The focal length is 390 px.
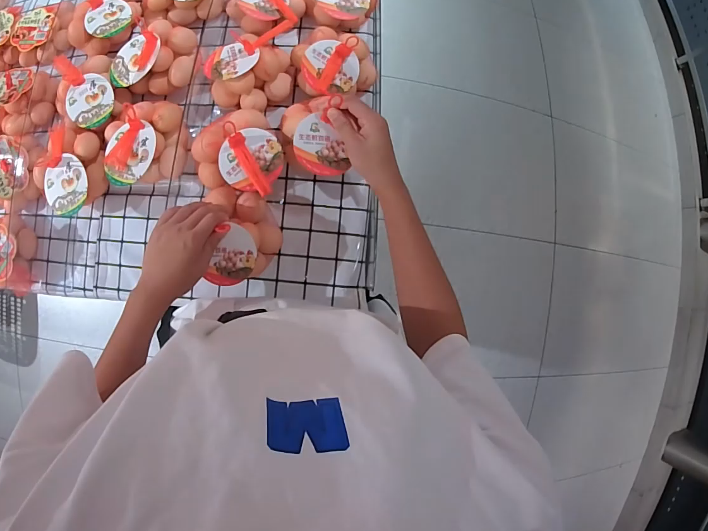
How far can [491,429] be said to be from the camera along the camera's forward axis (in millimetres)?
265

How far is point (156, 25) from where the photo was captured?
0.447 m

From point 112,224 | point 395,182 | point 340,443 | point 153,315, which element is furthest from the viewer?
point 112,224

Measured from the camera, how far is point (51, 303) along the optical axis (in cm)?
124.8

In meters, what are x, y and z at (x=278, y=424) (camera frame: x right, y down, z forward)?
(-0.047, 0.103, 0.232)

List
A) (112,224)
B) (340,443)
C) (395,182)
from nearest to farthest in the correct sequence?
1. (340,443)
2. (395,182)
3. (112,224)

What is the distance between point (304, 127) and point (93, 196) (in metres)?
0.339

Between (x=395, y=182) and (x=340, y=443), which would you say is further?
(x=395, y=182)

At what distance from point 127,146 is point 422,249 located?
412mm

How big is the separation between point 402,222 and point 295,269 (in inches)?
7.38

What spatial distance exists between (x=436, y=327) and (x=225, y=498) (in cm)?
30.8

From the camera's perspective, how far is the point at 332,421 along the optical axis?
0.243 m

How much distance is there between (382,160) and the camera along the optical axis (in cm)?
43.9

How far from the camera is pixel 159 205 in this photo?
0.532 metres

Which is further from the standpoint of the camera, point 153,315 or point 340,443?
point 153,315

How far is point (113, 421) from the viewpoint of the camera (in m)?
0.186

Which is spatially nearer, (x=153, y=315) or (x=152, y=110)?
(x=153, y=315)

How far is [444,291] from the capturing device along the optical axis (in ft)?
1.462

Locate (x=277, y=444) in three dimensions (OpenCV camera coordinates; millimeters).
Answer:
(-44, 109, 216)

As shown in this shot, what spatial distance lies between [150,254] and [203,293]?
0.139 m

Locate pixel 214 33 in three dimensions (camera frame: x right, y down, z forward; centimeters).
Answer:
(-21.7, -39.3, 53.2)

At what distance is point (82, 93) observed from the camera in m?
0.433

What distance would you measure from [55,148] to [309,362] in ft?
1.566
